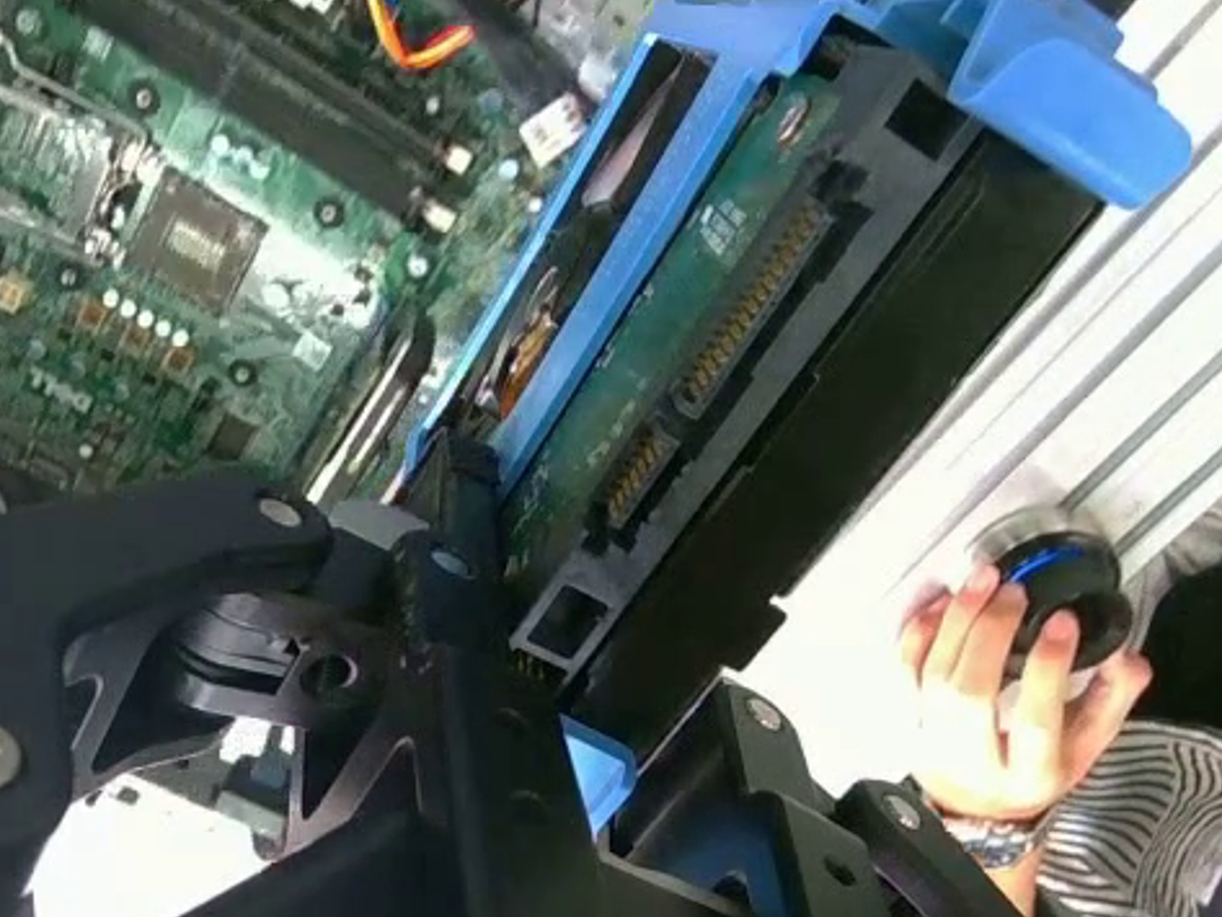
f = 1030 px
Side to side, the width of the chip located at 197,241 is about 4.0cm.
The photo places the chip located at 197,241 at a depth of 39.0cm.
